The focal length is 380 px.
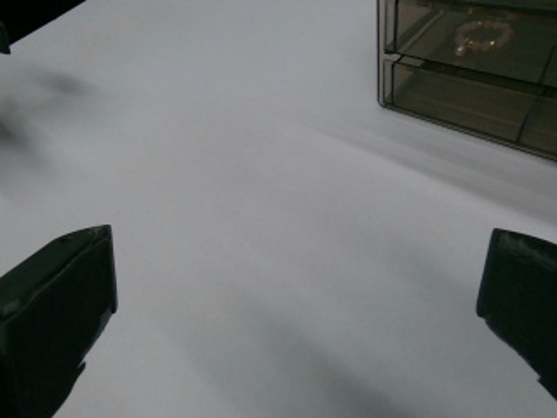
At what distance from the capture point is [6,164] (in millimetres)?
309

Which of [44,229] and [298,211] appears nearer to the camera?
[298,211]

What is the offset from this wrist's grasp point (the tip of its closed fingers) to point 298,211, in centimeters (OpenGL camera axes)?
(0.9, 0.7, -9.8)

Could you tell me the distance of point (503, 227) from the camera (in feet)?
0.590

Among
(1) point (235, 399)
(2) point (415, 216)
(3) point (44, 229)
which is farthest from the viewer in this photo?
(3) point (44, 229)

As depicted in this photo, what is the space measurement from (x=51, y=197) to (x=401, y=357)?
0.833 feet

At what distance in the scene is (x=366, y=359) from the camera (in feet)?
0.517

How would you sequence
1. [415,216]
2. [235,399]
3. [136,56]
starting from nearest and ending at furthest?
[235,399], [415,216], [136,56]

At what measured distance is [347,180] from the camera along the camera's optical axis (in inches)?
8.52

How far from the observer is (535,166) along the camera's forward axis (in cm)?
19.5

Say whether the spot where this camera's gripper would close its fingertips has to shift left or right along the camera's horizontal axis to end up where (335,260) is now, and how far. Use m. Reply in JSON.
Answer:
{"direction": "right", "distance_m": 0.025}

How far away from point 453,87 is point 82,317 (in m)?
0.205

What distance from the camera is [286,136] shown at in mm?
250

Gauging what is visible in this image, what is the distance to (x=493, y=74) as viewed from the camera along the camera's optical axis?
0.185 m

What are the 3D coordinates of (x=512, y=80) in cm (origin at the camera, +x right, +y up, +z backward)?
(10.9, 6.0, -18.2)

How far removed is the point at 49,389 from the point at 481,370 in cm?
14.7

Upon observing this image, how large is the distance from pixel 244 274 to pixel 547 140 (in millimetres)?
162

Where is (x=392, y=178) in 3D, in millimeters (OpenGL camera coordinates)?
(62, 17, -210)

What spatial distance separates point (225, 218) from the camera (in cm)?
21.9

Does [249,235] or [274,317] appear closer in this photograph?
[274,317]

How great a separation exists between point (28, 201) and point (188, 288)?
166 millimetres

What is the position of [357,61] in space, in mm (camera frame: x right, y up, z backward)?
(58, 108, -281)

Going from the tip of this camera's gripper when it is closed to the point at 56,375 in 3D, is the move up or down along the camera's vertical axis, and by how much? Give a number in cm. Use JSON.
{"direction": "down", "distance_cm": 2.0}

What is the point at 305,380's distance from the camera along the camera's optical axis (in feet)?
0.516

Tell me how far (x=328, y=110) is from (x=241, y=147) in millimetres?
63

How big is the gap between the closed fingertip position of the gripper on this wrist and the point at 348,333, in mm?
75

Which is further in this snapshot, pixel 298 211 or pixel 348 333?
pixel 298 211
